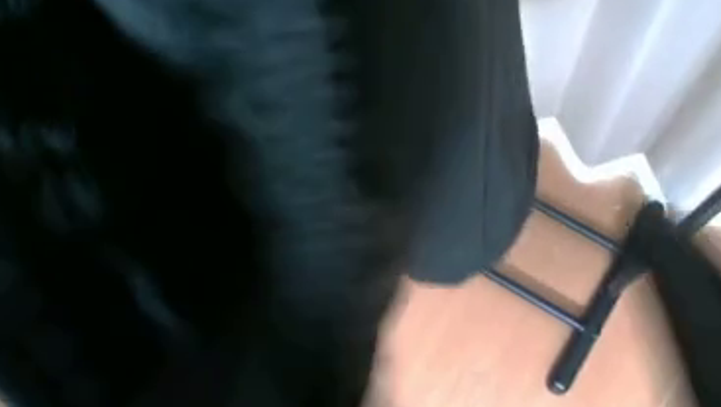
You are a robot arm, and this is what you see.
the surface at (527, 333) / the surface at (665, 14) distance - 23.3 inches
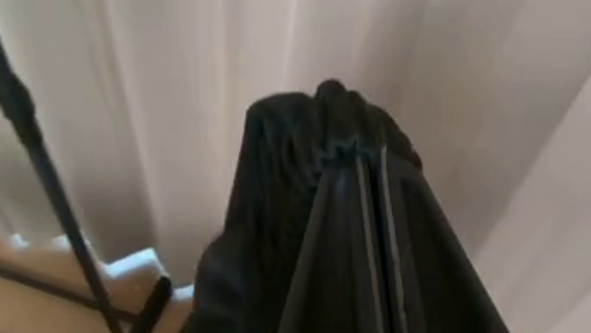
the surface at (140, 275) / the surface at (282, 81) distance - 33.8 inches
